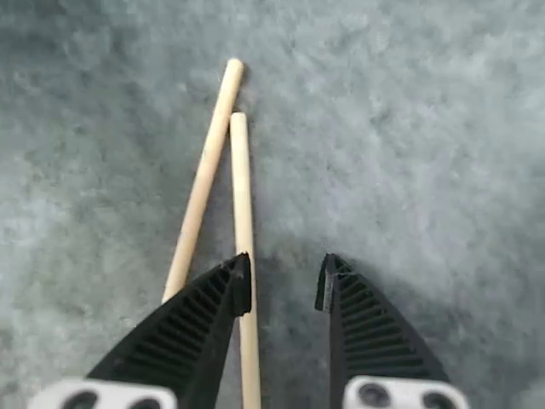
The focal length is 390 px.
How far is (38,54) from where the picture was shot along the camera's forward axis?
0.505 feet

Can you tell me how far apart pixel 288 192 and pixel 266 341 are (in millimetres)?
52

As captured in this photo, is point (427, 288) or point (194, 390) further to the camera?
point (427, 288)

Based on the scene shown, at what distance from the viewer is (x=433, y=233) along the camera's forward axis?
0.131 m

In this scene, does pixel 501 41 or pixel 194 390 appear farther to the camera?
pixel 501 41

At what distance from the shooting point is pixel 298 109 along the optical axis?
139 mm

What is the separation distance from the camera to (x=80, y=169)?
148 mm

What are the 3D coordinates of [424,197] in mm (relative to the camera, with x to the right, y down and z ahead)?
(53, -1, 132)

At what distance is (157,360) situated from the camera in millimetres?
85

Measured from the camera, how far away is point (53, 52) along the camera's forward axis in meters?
0.153

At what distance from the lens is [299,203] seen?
13.7cm

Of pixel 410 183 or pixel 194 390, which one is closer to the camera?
pixel 194 390

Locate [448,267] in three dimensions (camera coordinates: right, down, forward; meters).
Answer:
(0.060, 0.022, 0.129)

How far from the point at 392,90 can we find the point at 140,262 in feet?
0.358

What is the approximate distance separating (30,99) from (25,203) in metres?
0.041

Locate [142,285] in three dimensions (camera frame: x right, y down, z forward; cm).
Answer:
(-4.6, 3.1, 14.2)

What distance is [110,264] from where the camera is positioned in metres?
0.144

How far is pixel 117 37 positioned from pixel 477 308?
0.162 meters

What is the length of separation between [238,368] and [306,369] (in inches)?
0.92

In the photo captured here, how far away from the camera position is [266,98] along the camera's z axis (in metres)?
0.141
